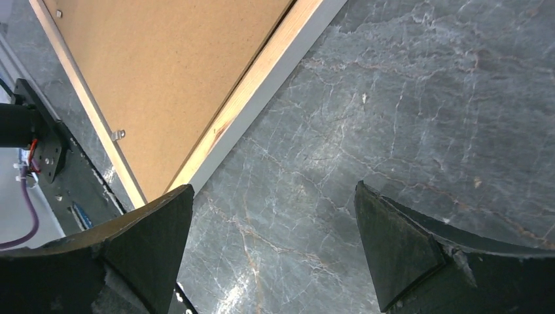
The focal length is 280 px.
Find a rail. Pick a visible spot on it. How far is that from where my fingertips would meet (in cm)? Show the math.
Where the fingertips would meet: at (273, 189), depth ~ 15.0 cm
Rail: at (254, 87), depth ~ 18.6 cm
Ahead = object depth - fingertip depth = 18.6 - 15.0 = 3.6 cm
Right of the fingertips ~ -1.2 cm
Down from the fingertips ~ -6.3 cm
Total distance = sqrt(ahead**2 + right**2 + down**2) = sqrt(3.6**2 + (-1.2)**2 + (-6.3)**2) = 7.4 cm
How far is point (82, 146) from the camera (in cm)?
35.9
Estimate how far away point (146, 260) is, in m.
0.10
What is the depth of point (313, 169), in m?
0.18
